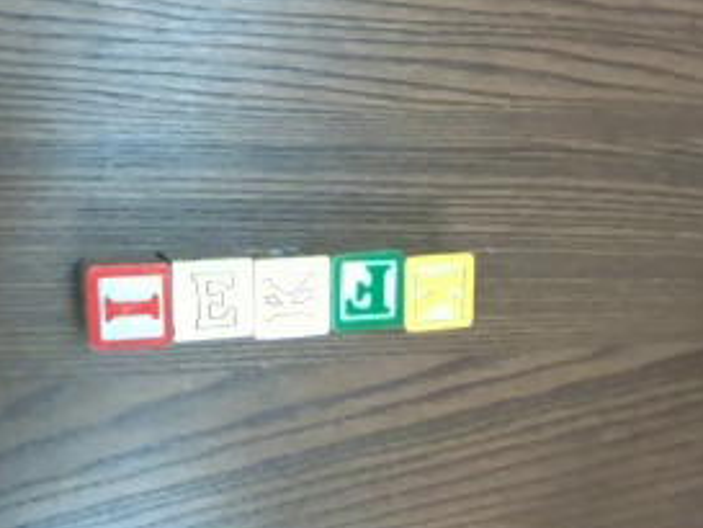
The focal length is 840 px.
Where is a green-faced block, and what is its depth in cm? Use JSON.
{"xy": [369, 274], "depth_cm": 31.9}
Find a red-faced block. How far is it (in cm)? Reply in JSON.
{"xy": [127, 289], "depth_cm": 29.5}
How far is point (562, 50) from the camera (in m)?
0.35
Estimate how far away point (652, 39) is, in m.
0.36
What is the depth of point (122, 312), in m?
0.30
